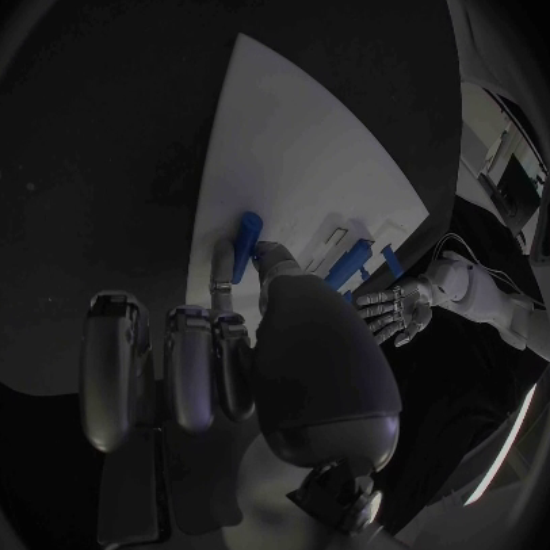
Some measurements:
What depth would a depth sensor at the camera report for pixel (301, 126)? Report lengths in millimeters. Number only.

85

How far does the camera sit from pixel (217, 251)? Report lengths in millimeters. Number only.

115

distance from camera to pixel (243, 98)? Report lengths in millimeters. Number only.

64

